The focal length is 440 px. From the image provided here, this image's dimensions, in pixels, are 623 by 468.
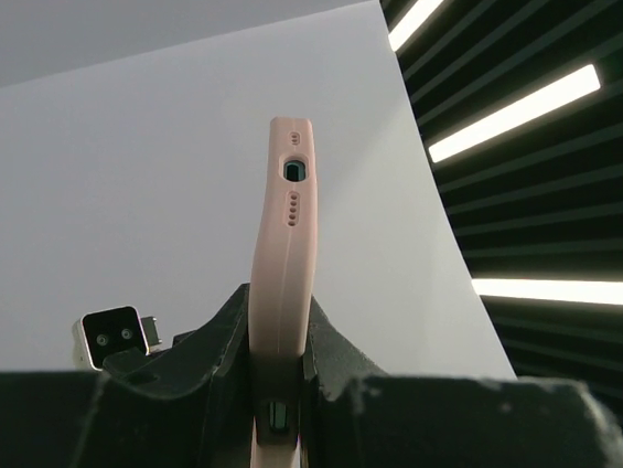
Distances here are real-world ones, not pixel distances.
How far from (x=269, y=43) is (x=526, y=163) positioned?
68.87 inches

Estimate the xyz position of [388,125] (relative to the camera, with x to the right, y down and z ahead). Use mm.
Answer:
(157, -222, 901)

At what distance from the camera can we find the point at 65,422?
31 mm

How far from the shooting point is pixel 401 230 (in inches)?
34.76

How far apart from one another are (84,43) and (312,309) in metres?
0.715

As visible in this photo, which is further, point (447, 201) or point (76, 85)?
point (447, 201)

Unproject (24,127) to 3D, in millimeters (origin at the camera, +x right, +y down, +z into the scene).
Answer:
(-472, -175, 692)

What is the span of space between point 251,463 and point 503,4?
2416 mm

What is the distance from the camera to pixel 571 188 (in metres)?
2.004

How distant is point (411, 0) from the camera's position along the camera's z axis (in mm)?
2517

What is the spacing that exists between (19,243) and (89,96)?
27.1cm

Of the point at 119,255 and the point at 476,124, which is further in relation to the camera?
the point at 476,124

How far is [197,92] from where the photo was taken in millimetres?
783

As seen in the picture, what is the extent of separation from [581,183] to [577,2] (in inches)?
28.60

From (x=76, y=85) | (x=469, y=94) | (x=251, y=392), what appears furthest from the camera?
(x=469, y=94)

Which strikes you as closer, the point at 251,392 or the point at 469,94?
the point at 251,392

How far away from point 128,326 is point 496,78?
2304 mm

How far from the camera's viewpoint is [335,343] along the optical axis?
0.309 feet

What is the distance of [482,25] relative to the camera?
7.207ft

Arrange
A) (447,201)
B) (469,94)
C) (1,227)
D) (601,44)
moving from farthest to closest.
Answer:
(447,201) > (469,94) > (601,44) > (1,227)

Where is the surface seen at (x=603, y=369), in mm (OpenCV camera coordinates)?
(1484, 687, 2222)

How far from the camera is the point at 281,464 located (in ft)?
0.347

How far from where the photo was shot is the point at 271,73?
831mm
